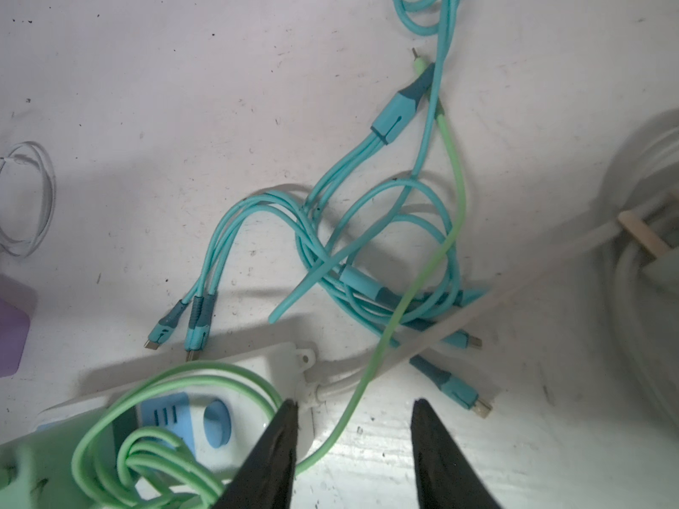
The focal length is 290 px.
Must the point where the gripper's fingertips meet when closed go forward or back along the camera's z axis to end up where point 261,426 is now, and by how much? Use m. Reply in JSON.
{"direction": "forward", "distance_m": 0.040}

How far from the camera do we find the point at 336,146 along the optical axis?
168 mm

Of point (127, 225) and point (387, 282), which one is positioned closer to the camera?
point (387, 282)

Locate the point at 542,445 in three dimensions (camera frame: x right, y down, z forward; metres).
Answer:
(0.089, 0.079, 0.122)

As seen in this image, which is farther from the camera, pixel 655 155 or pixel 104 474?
pixel 104 474

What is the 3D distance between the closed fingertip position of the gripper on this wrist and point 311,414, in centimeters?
7.3

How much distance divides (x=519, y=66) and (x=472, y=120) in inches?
1.27

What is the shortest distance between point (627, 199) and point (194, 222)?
23.9cm

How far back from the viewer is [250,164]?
188mm

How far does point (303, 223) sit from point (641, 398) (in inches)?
6.58

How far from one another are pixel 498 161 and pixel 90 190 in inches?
11.69

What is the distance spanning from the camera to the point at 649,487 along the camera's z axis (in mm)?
108

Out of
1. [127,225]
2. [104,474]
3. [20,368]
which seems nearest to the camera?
[104,474]

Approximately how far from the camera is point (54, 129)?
0.264 m

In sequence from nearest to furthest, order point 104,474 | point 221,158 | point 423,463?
point 423,463, point 104,474, point 221,158

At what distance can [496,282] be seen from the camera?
5.23 inches

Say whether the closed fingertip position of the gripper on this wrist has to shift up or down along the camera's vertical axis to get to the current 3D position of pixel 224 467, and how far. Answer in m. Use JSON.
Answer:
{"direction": "down", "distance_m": 0.048}

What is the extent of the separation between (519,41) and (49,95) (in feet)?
1.237

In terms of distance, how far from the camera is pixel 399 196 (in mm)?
150

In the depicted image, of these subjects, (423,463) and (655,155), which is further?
(655,155)

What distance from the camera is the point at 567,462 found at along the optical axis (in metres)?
0.118

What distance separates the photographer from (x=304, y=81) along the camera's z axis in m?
0.179

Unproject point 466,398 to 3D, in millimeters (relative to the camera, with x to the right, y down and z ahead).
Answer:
(57, 61, 126)

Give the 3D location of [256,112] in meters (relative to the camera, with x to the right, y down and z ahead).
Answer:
(-0.053, -0.087, 0.190)

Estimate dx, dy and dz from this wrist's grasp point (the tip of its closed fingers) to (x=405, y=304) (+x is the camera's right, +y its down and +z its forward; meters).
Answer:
(0.026, -0.027, 0.037)

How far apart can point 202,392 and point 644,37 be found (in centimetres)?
26.0

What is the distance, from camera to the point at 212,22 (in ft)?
0.688
